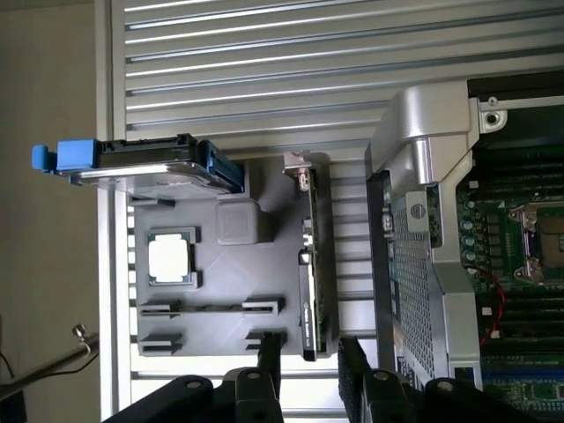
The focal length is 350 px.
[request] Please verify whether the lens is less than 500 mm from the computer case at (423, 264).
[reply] yes
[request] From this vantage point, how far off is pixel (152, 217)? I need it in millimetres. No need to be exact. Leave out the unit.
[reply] 384
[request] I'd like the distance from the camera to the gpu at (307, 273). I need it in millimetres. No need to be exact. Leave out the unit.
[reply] 283
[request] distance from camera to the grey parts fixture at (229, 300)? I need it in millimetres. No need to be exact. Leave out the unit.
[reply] 368
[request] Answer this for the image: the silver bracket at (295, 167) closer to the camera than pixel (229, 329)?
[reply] yes
